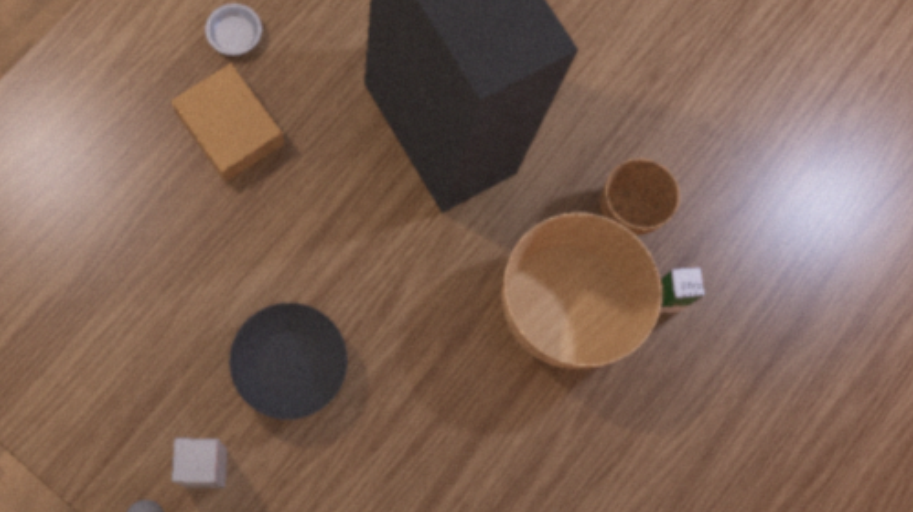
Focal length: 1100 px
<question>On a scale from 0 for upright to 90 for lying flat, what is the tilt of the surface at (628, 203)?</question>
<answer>90 degrees</answer>
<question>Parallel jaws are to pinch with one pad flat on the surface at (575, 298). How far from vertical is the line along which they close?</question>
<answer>0 degrees</answer>
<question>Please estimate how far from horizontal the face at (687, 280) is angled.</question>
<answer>0 degrees</answer>
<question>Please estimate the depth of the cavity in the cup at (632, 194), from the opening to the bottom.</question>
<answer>4.9 centimeters</answer>
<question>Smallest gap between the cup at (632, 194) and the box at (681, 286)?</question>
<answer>3.9 centimeters</answer>
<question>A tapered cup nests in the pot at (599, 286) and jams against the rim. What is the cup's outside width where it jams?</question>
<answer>12.4 centimeters</answer>
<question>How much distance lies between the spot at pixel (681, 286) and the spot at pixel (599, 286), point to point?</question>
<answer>8.1 centimeters</answer>
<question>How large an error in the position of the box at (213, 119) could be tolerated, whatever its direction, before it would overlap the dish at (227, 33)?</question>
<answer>1.5 centimeters</answer>
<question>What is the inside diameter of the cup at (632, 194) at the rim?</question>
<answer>5.9 centimeters</answer>
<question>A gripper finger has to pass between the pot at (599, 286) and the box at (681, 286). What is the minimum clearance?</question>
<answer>1.1 centimeters</answer>
